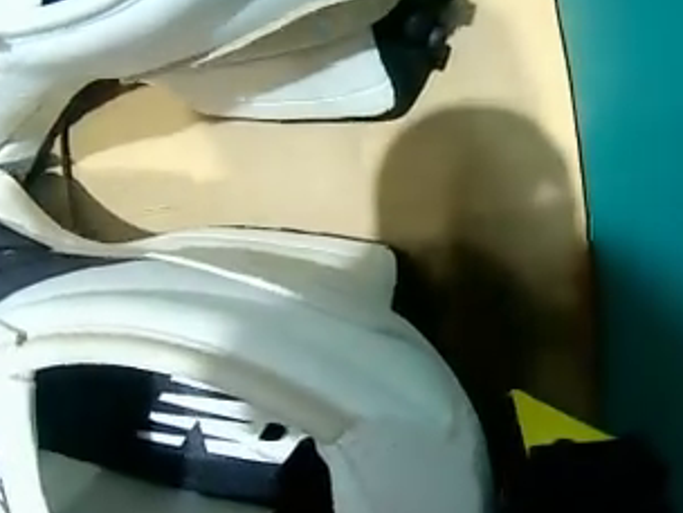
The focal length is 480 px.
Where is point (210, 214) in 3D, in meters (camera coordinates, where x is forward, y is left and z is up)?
(0.177, 0.051, 0.015)

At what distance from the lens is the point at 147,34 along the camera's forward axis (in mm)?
77

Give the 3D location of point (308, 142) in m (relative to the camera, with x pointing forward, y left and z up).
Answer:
(0.166, 0.012, 0.040)

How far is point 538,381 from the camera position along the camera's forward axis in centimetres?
16.4

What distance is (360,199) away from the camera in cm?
16.6

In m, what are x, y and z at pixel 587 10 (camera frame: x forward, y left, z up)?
(0.117, -0.071, 0.076)

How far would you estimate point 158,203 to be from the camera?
7.11 inches

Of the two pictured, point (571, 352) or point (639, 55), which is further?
point (571, 352)

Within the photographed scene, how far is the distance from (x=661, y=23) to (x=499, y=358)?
126 mm

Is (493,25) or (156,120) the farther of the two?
(156,120)

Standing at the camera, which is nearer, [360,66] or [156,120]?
[360,66]

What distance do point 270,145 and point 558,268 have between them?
113 millimetres

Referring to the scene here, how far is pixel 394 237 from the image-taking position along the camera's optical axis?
0.166 meters

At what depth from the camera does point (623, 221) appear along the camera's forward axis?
121 mm

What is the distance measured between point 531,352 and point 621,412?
0.134ft

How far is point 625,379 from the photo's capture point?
0.133 meters

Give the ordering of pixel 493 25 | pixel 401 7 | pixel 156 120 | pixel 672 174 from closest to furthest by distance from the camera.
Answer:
pixel 672 174
pixel 401 7
pixel 493 25
pixel 156 120

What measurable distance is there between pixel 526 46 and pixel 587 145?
43 millimetres

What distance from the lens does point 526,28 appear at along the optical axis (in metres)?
0.147

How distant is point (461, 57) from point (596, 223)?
2.95 inches

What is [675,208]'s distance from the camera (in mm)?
89

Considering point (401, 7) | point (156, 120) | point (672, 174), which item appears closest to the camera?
point (672, 174)
